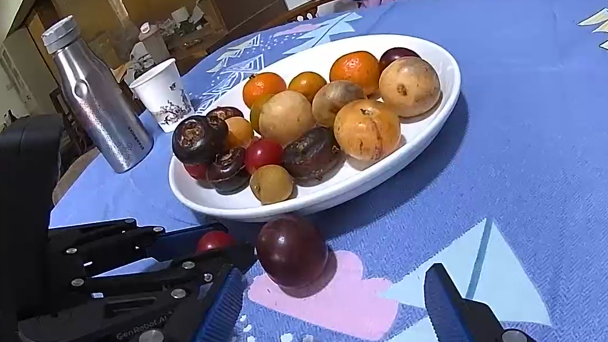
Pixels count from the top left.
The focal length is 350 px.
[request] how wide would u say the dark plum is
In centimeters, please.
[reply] 3.5 centimeters
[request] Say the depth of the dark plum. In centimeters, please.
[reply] 17.2 centimeters
